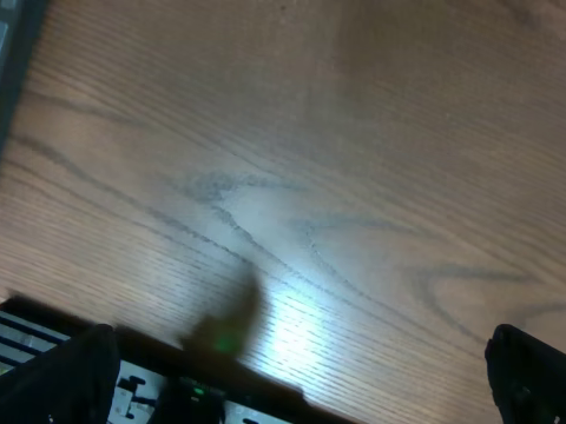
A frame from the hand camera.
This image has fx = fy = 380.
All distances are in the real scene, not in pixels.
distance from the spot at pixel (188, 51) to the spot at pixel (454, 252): 28.1cm
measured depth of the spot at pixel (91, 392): 8.9cm
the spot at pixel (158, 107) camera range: 32.4cm
